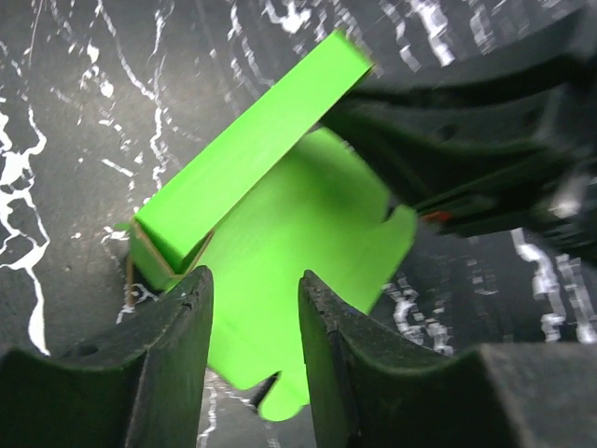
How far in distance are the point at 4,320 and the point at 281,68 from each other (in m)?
0.21

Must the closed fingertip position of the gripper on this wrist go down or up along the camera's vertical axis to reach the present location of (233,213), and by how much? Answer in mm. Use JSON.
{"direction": "up", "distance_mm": 25}

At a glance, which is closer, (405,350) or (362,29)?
(405,350)

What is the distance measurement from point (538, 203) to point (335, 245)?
0.12m

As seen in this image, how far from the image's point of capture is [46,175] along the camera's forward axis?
191 millimetres

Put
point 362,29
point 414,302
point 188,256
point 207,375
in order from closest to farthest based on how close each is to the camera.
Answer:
1. point 188,256
2. point 207,375
3. point 414,302
4. point 362,29

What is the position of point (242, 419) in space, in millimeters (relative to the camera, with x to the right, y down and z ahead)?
(-30, 105, 214)

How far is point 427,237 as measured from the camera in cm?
29.5

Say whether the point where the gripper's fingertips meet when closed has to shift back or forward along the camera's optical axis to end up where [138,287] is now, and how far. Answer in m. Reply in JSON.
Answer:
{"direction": "forward", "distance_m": 0.054}

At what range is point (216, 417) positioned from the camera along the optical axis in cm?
20.8

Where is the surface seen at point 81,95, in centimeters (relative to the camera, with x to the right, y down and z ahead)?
(-11.6, -6.9, 20.6)

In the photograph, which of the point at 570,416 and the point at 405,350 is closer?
the point at 570,416

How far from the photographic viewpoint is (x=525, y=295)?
329 millimetres

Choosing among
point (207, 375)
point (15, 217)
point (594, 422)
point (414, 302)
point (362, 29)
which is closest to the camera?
point (594, 422)

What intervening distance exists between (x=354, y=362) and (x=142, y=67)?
0.711 ft

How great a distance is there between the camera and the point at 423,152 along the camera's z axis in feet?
0.62

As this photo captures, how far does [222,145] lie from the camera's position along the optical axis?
0.15 metres

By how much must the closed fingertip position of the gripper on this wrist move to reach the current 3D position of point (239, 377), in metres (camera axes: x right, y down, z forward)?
(-0.016, 0.064, 0.068)

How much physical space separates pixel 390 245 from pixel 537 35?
146 millimetres

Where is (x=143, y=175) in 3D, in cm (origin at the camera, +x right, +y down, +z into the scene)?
(-8.5, -2.6, 21.3)

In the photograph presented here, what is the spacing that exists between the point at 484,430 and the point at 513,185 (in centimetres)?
15.3

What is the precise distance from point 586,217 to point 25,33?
278 millimetres

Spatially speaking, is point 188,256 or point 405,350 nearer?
point 405,350

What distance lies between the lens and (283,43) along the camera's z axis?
0.27 meters

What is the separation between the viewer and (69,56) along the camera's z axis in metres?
0.21

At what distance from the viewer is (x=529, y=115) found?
0.15 metres

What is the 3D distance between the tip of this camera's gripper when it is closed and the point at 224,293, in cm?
7.9
